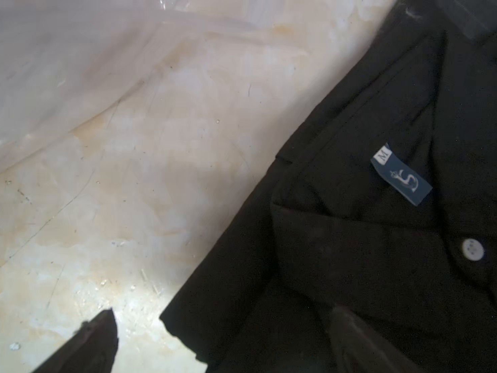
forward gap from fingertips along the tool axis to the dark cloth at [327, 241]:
0.039 m.
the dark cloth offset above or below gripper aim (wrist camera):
0.013 m up.
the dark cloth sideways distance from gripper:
0.058 m to the right.
